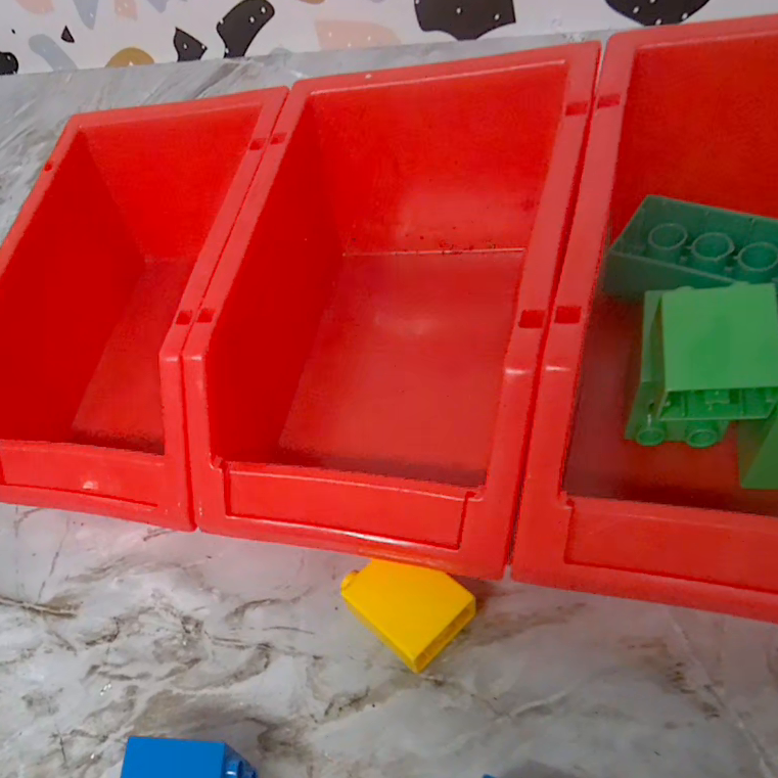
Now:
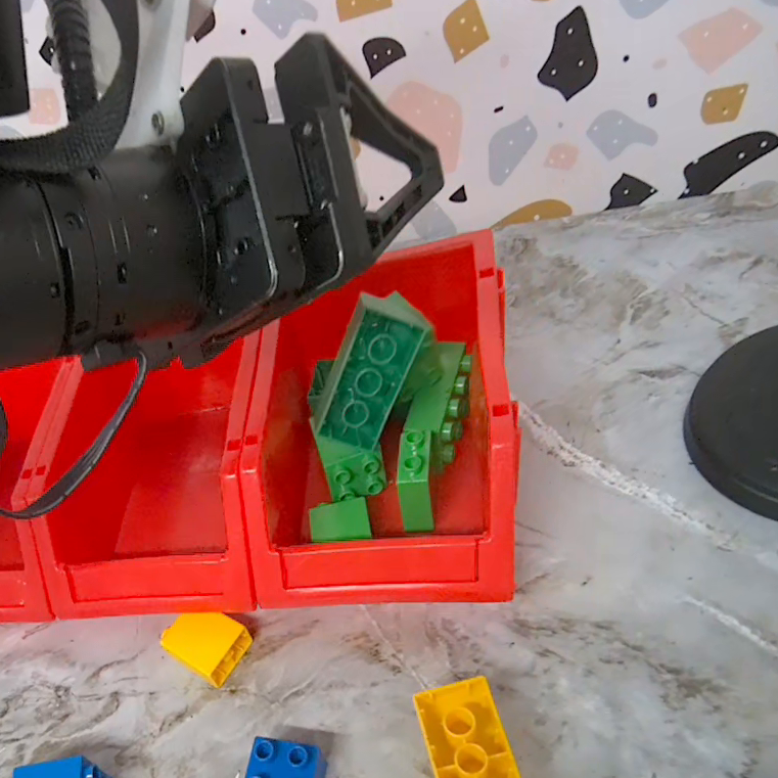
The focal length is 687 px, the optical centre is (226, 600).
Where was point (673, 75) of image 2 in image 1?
out of view
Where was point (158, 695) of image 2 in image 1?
[327, 663]
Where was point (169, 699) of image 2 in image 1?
[341, 672]
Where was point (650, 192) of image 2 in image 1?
out of view
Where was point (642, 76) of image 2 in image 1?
out of view
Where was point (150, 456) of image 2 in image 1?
[340, 311]
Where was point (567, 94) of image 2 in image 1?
out of view
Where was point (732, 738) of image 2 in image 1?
out of view
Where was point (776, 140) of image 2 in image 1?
out of view
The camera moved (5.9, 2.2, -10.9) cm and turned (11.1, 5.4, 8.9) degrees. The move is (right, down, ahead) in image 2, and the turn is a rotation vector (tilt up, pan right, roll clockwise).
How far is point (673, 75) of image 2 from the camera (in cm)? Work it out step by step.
Same point in image 1: out of view, so can't triangulate
Depth by eye ≈ 40.2 cm
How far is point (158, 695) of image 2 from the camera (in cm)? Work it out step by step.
Same point in image 1: (327, 663)
Lens distortion: small
With the camera's turn undone = (327, 663) rotated by (-11.1, -5.4, -8.9) degrees = (283, 788)
Shift in x = 283 - 158 = 125 px
Pixels from centre = 283 - 226 = 57 px
Depth = (focal length · move right - pixels from centre · move ahead) / shift = (687 · 5.9 - 57 · (-10.9)) / 125 = (4053.3 - (-621.3)) / 125 = 4674.6 / 125 = 37.4 cm
